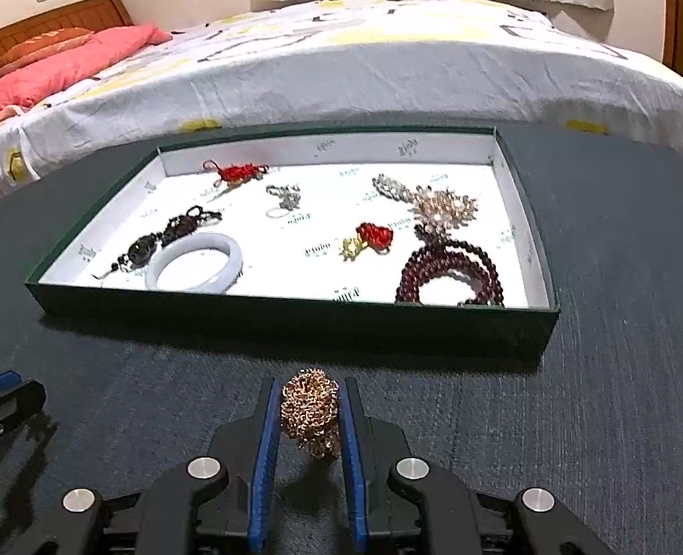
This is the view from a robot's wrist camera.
| measured depth of the point at (40, 326) (m) | 0.246 |
| camera depth of the point at (43, 450) (m) | 0.168 |
| camera proximity the point at (12, 309) vs the point at (257, 27) | point at (12, 309) |
